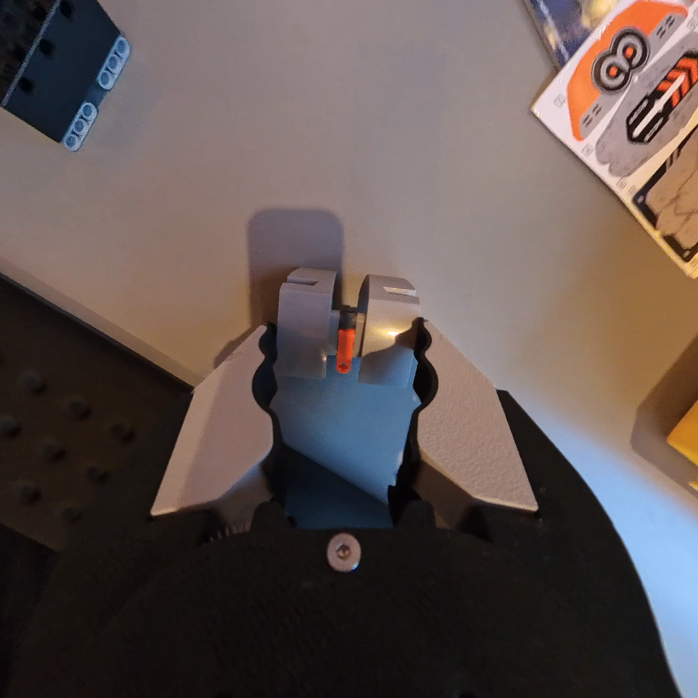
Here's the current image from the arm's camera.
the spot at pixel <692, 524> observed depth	182 millimetres
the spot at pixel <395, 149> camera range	149 millimetres
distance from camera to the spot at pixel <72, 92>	126 millimetres
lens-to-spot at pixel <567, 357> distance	166 millimetres
